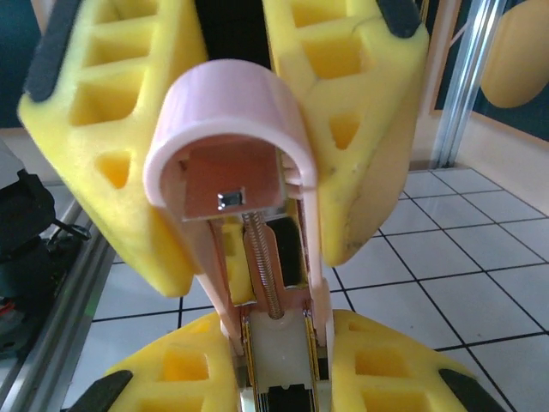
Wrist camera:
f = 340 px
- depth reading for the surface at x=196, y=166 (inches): 1.9
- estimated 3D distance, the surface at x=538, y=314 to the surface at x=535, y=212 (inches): 10.5
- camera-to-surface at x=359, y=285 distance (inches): 17.0
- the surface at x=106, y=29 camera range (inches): 2.4
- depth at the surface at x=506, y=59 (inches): 24.6
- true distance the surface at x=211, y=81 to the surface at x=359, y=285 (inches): 16.6
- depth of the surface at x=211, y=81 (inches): 1.7
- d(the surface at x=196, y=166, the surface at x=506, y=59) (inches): 30.6
